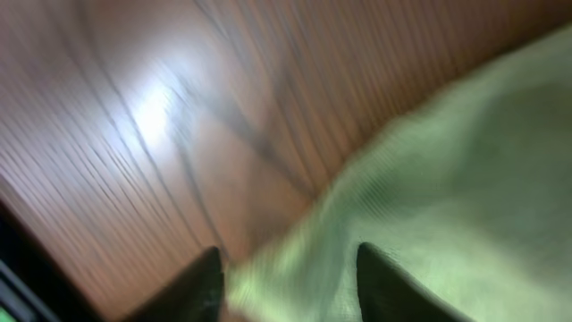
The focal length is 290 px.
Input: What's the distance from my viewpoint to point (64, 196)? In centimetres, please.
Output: 19.5
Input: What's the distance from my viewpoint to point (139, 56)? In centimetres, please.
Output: 16.1
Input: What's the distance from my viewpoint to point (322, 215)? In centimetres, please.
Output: 18.5
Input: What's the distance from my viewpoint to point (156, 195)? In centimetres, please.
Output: 18.9
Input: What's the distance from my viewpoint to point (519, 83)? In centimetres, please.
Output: 14.5
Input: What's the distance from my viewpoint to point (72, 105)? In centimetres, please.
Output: 17.3
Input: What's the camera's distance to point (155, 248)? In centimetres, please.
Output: 20.3
